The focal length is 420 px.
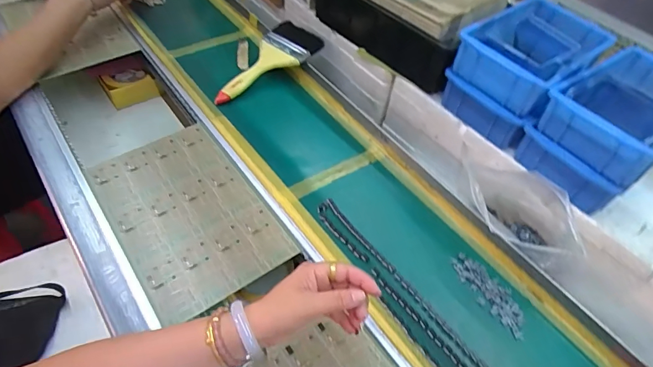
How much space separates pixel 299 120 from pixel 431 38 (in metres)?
0.248

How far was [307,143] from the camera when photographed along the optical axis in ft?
2.237

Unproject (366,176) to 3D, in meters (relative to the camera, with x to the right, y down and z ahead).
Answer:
(0.060, -0.011, 0.628)

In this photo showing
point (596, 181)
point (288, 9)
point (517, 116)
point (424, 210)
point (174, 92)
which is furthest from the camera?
point (288, 9)

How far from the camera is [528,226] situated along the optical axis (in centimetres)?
59.0

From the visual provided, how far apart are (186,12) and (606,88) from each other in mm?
869

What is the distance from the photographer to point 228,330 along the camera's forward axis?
0.401 meters

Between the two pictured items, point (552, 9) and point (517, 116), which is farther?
point (552, 9)

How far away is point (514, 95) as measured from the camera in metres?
0.526

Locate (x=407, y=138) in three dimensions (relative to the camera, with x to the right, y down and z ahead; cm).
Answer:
(14.0, -7.8, 73.2)

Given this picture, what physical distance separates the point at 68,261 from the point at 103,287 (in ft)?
1.116

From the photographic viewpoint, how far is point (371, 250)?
54.3 cm

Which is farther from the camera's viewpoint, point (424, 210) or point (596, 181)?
point (424, 210)

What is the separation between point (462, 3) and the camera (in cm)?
64.2

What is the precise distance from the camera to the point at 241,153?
653 mm

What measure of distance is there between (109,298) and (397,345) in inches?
13.04

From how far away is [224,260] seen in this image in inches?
21.27

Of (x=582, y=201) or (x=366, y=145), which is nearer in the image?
(x=582, y=201)

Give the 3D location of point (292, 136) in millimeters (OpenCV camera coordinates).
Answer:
(-55, -77, 687)

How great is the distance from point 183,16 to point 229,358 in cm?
85.2

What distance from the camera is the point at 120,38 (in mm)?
816

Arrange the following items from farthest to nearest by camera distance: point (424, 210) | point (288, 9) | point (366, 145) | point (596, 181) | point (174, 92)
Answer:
point (288, 9), point (174, 92), point (366, 145), point (424, 210), point (596, 181)

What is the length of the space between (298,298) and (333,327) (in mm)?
126
